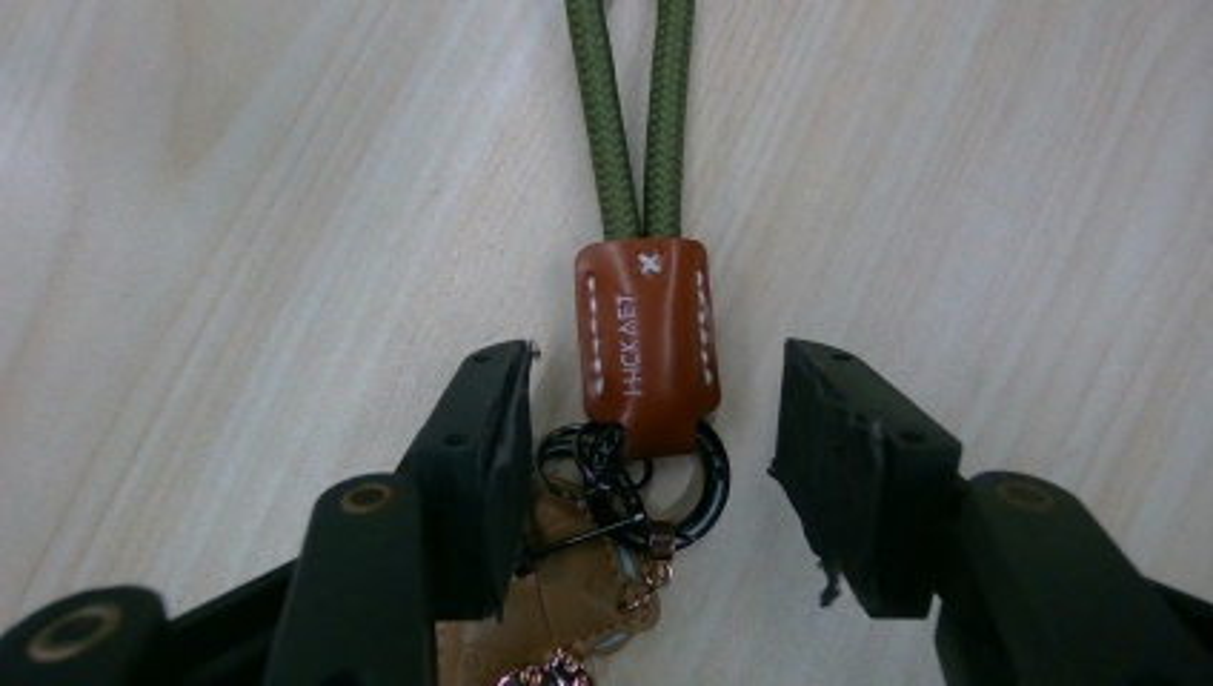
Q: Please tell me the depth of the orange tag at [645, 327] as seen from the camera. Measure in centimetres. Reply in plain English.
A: About 10.6 centimeters from the camera.
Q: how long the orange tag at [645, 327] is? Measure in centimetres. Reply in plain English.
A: Roughly 3.8 centimeters.
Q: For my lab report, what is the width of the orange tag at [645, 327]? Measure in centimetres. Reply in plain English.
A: 2.3 centimeters or so.
